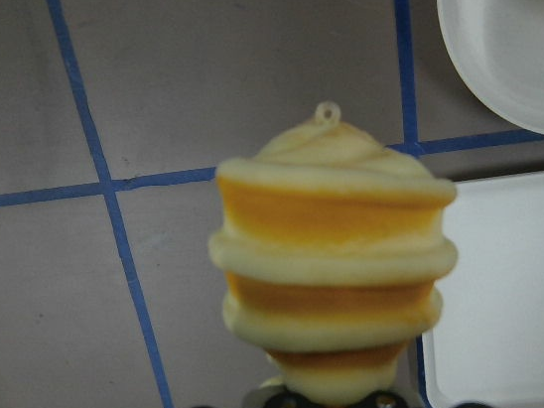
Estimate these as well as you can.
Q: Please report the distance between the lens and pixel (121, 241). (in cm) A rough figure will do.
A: About 39 cm from the camera.
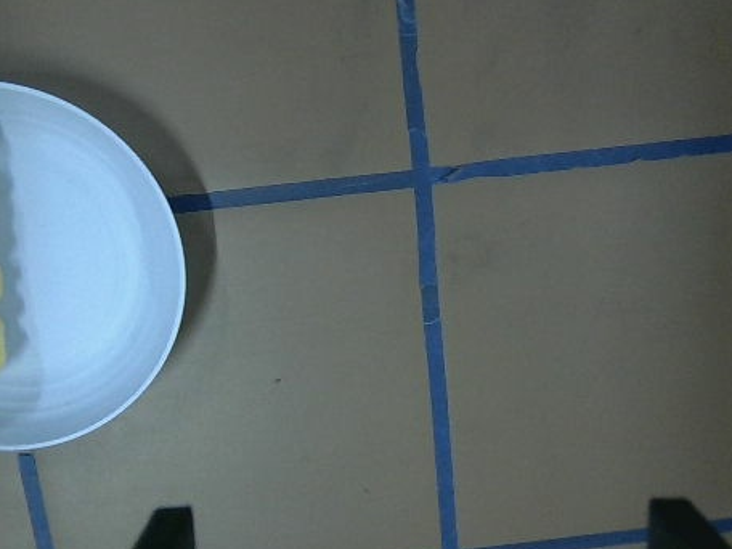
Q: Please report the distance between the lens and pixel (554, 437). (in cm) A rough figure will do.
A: About 46 cm from the camera.
